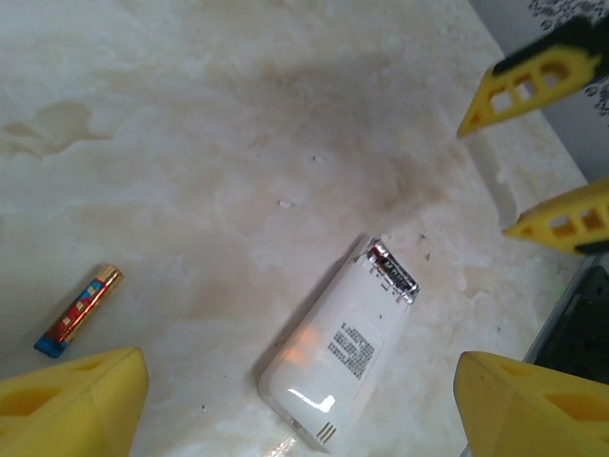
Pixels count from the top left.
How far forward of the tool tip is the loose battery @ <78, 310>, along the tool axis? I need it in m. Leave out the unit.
0.054
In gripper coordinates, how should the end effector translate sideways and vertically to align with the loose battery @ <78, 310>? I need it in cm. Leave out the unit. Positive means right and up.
[-9.2, -2.5]
